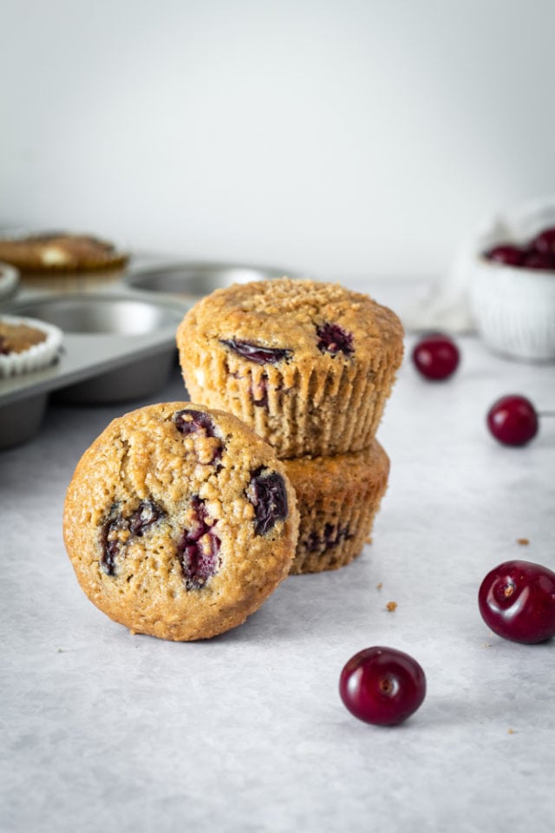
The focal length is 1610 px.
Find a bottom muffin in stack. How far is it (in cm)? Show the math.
Location: (336, 506)
Edges: (310, 572), (375, 440)
Apparent span = √((375 - 310)² + (572 - 440)²) = 147 px
Real span ≈ 4.7 cm
Depth = focal length × real span / apparent span = 1610 × 4.7 / 147 = 51.5 cm
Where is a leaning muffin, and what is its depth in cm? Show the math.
Location: (179, 521)
Edges: (148, 407), (211, 636)
Apparent span = √((211 - 148)² + (636 - 407)²) = 238 px
Real span ≈ 6.9 cm
Depth = focal length × real span / apparent span = 1610 × 6.9 / 238 = 46.7 cm
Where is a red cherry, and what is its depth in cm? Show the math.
Location: (382, 685)
Edges: (339, 683), (425, 689)
Apparent span = √((425 - 339)² + (689 - 683)²) = 86 px
Real span ≈ 2.3 cm
Depth = focal length × real span / apparent span = 1610 × 2.3 / 86 = 43.1 cm
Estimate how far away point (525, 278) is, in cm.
75.5
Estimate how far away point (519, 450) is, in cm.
64.8
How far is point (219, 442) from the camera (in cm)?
47.1
